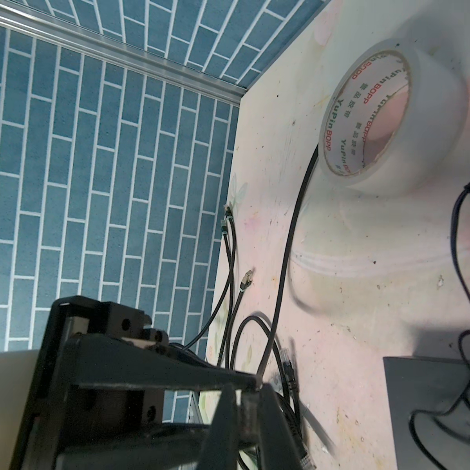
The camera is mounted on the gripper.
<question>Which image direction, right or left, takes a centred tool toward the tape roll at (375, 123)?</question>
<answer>Right</answer>
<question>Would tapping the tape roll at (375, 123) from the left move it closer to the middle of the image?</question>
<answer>No</answer>
